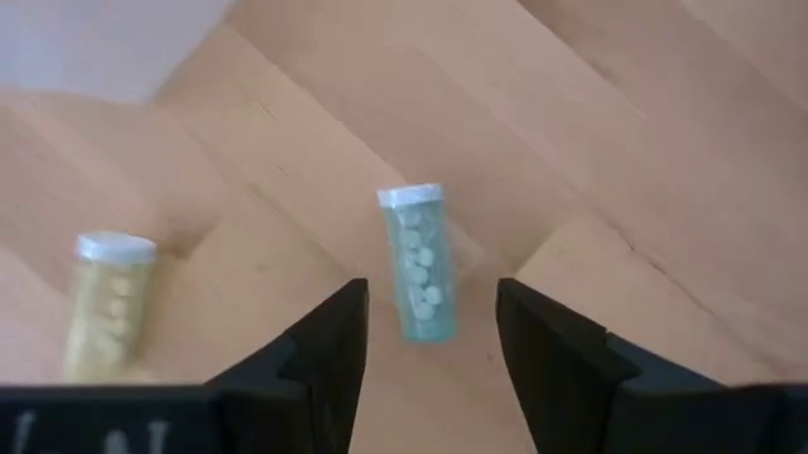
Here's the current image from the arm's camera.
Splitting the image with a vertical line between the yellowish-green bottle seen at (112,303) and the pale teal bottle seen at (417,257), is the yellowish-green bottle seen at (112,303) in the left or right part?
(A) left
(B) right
A
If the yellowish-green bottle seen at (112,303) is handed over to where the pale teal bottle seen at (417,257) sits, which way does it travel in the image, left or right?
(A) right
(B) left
A
